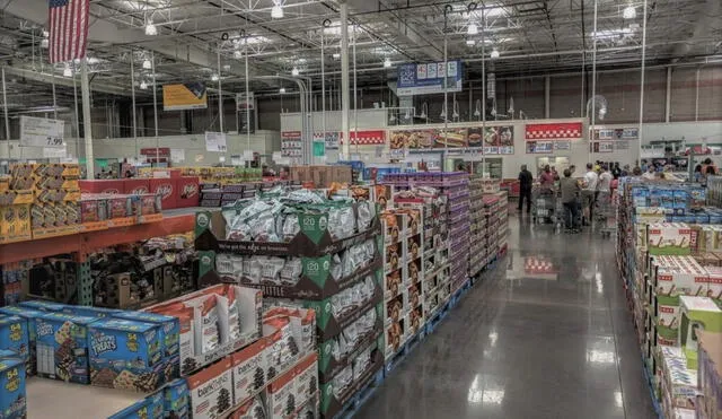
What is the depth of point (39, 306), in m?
2.613
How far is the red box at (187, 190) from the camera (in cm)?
587.1
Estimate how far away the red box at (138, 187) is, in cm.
574.6
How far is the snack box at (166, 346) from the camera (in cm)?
235.5
